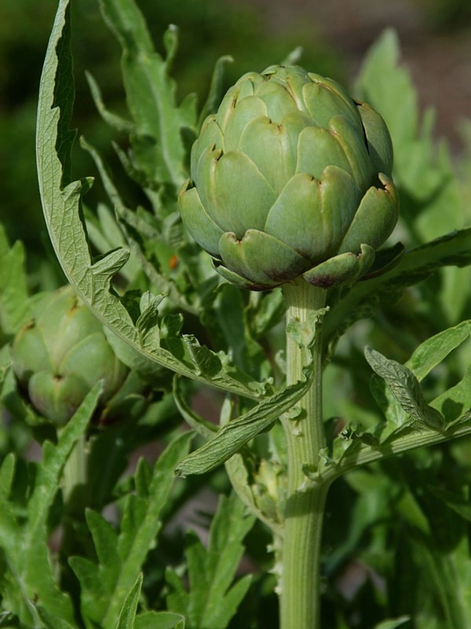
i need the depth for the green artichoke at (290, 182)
22.6 in

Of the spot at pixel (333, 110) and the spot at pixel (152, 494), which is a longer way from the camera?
The spot at pixel (152, 494)

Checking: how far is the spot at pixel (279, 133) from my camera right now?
22.6 in

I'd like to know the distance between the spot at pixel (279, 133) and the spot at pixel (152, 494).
9.4 in

